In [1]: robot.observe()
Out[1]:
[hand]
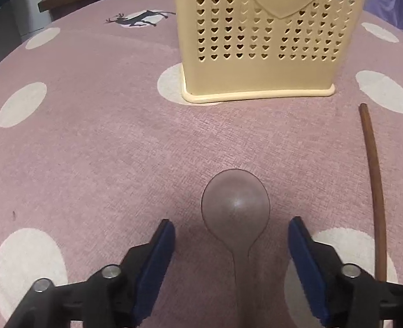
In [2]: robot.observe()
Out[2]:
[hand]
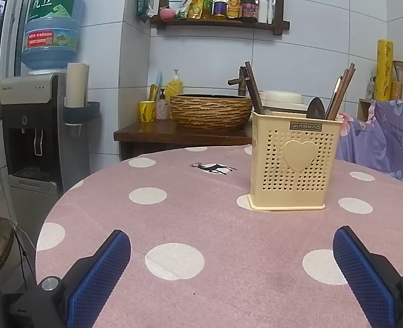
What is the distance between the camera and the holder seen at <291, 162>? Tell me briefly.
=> Somewhere near 36.9 centimetres.
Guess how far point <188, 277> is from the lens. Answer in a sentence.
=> That's 25.1 centimetres.
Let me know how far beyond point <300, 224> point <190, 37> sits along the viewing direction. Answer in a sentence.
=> Depth difference is 94.6 centimetres.
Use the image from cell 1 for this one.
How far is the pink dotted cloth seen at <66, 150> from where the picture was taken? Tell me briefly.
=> Estimated at 17.1 centimetres.
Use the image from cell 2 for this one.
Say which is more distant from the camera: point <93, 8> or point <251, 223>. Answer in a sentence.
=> Point <93, 8> sits farther back.
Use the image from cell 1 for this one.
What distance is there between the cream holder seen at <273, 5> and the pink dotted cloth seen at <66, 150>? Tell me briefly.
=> Best guess: 17.2 centimetres.
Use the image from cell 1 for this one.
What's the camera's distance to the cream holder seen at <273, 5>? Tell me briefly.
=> Around 12.7 centimetres.
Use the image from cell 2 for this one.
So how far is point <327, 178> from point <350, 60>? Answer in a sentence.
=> I'd say 126.5 centimetres.
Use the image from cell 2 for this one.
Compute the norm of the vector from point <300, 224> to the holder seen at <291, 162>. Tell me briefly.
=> roughly 9.7 centimetres
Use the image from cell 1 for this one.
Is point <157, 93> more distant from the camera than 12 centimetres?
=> Yep
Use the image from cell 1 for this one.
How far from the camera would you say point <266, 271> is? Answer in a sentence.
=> It's roughly 11.5 centimetres from the lens.
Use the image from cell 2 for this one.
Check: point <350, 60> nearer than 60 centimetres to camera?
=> Nope
